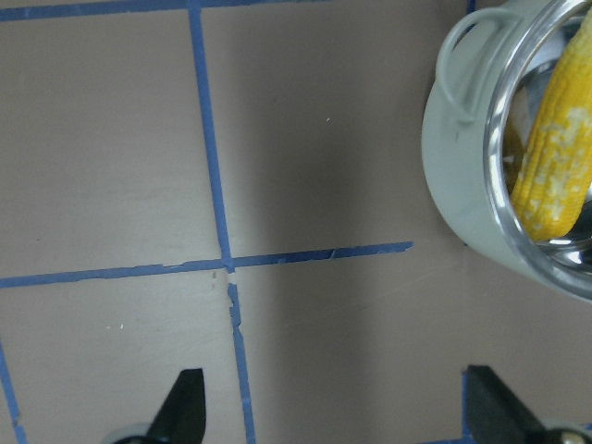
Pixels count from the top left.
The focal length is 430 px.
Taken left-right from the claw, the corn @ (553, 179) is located 17.5 cm right.
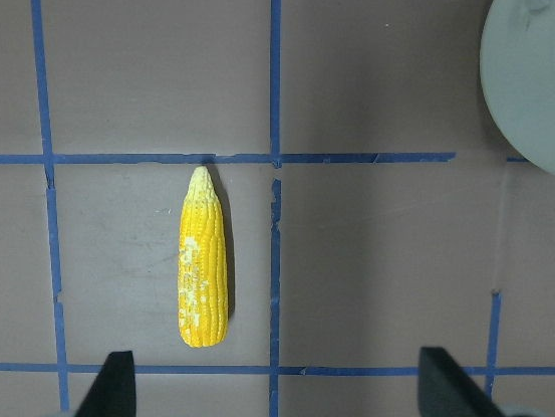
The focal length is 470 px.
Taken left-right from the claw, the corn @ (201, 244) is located 4.9 cm left.
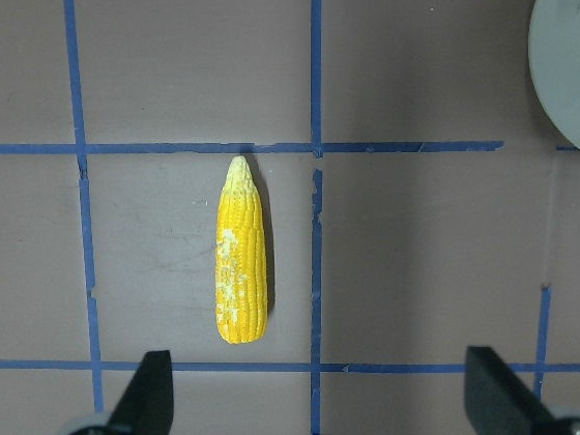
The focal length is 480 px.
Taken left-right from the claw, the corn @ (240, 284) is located 4.9 cm left.
